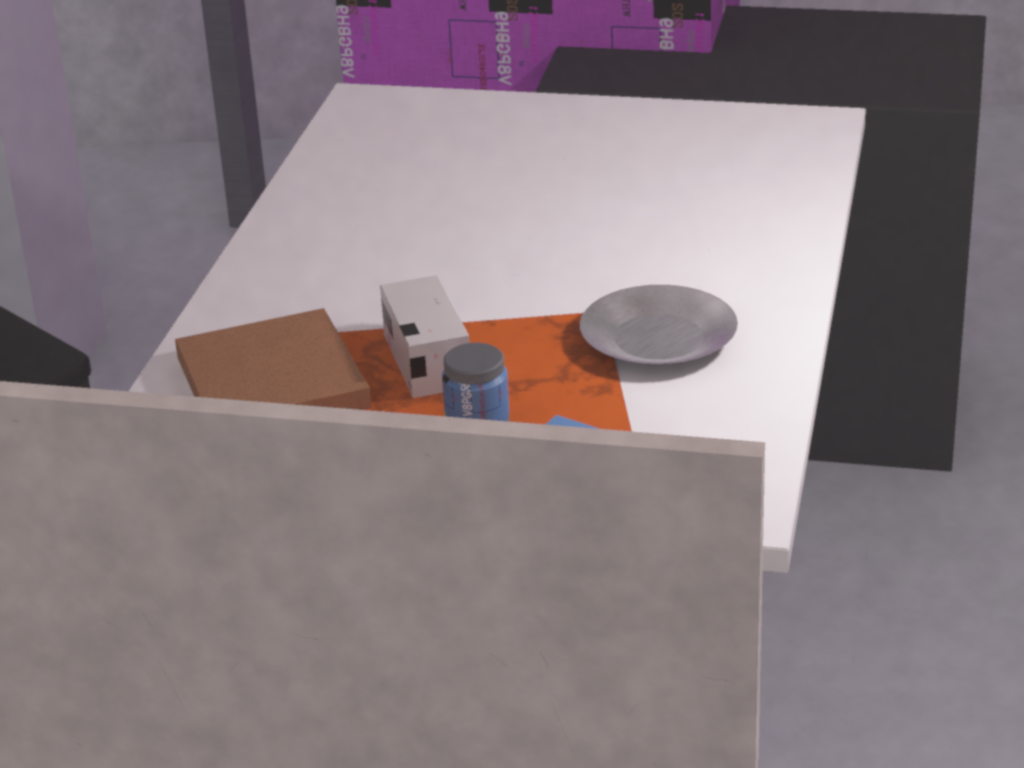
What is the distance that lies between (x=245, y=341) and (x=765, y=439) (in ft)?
1.909

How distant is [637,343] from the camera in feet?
7.723

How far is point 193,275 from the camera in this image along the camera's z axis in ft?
14.670

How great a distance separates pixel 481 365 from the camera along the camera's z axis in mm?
2147

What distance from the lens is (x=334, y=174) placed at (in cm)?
275.4

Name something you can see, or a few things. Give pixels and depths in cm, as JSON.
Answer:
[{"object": "jar", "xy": [475, 383], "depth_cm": 214.3}, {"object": "plate", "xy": [658, 324], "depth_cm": 238.7}]

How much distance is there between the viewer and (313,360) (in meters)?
2.310

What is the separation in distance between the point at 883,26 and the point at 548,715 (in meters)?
2.245

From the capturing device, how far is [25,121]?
3.845 m

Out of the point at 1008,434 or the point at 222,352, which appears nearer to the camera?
the point at 222,352

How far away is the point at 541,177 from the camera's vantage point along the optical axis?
2721mm

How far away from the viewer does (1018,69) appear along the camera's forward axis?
4.955 m

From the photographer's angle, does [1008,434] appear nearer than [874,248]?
No

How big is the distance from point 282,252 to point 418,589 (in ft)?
3.229

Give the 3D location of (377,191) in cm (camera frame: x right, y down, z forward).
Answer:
(-16.9, -24.2, 270.8)

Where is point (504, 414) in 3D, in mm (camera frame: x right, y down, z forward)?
(-8, 31, 2178)

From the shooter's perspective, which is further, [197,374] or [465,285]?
[465,285]

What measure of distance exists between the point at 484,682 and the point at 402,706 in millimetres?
78
